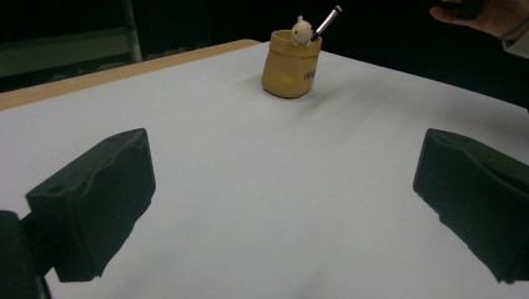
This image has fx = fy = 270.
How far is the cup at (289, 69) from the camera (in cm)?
36.2
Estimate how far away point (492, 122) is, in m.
0.392
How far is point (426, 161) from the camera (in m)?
0.083
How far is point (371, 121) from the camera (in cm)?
35.9
